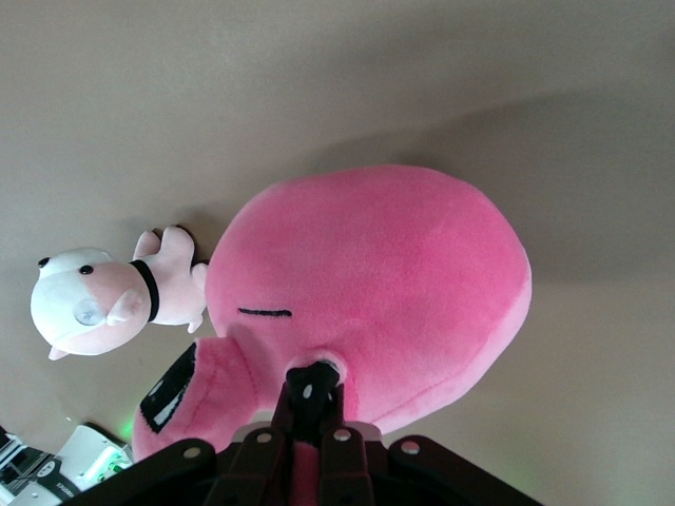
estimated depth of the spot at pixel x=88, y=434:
100.4 cm.
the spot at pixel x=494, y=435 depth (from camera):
49.1 cm.
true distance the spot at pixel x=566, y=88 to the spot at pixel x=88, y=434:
120.6 cm.
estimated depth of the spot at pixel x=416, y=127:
32.7 cm.
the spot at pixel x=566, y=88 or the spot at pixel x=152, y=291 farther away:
The spot at pixel x=152, y=291.
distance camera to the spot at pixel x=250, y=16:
32.9 cm.
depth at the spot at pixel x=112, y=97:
42.9 cm.
